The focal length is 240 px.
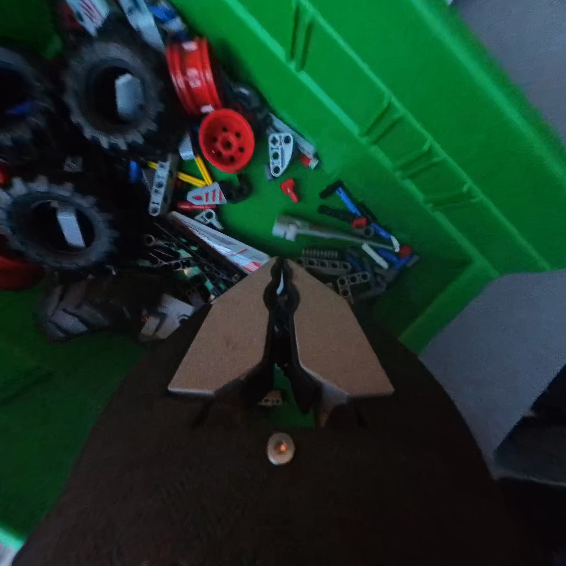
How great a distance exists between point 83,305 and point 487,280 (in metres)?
0.21

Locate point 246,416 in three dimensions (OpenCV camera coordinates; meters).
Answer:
(-0.027, 0.098, 0.175)

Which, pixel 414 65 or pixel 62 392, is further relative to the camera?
pixel 62 392

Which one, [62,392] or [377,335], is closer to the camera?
[377,335]

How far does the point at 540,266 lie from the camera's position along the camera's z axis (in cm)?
10.5

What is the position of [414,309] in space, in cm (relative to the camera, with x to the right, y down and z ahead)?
(7.6, 1.5, 13.8)

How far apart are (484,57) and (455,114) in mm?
16

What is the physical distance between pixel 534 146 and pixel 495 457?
0.41 m

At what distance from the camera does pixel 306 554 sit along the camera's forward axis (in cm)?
3.8

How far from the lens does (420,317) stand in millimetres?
132

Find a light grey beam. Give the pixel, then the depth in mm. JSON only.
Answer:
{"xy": [306, 231], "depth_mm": 150}

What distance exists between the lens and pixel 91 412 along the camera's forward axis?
0.12 m

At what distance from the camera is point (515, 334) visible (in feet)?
0.63

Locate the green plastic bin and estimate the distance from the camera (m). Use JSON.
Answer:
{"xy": [361, 92], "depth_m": 0.098}

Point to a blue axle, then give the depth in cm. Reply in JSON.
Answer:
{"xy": [347, 200], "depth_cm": 16.1}

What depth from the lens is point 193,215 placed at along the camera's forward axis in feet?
0.53

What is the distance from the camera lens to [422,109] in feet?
0.28

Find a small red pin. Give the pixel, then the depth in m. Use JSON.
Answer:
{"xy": [289, 189], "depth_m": 0.157}

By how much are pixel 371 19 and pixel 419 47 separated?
18mm

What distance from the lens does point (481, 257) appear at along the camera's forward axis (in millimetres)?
126

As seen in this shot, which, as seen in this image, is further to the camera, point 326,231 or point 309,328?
point 326,231

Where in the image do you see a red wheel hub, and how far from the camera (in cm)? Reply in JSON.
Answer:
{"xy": [226, 141], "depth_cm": 14.3}
